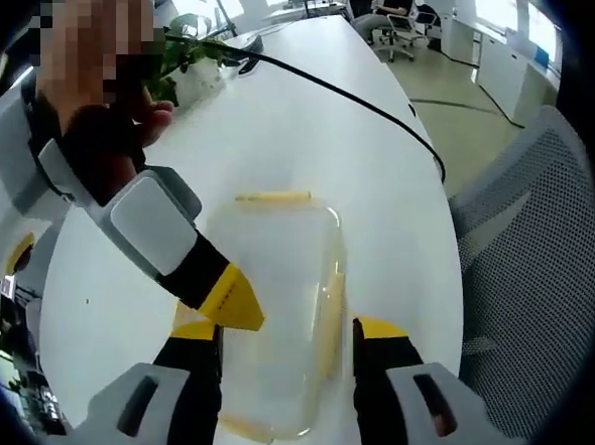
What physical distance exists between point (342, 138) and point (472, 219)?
20.4 centimetres

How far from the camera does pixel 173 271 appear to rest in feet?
0.21

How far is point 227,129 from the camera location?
1.196ft

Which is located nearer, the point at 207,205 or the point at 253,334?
the point at 253,334

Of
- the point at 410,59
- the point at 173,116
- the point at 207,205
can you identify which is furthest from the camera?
the point at 410,59

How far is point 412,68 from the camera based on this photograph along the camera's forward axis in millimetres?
1752

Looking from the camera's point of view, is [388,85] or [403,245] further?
[388,85]

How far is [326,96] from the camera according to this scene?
34.7 centimetres

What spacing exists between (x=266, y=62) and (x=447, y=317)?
739 millimetres

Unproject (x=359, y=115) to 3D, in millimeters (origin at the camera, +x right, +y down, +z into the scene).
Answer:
(99, -171, 301)

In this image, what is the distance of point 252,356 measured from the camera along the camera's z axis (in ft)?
0.57

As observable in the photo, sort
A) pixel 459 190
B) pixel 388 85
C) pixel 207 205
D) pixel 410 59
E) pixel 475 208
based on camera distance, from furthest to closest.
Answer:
1. pixel 410 59
2. pixel 388 85
3. pixel 207 205
4. pixel 459 190
5. pixel 475 208

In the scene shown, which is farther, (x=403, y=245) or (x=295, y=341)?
(x=403, y=245)

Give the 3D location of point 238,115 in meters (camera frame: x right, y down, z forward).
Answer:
(-0.119, -0.217, 0.382)

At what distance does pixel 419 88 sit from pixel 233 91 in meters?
2.01

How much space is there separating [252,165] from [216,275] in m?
0.24

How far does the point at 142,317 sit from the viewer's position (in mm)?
217

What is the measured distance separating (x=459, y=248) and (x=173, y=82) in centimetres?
69.9

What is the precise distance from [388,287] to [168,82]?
2.117 ft

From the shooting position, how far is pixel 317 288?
0.638 ft

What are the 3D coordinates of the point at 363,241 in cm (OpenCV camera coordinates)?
(6.6, 1.9, 20.7)

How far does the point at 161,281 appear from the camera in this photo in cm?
6.2

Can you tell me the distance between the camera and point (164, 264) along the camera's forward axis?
0.198 feet
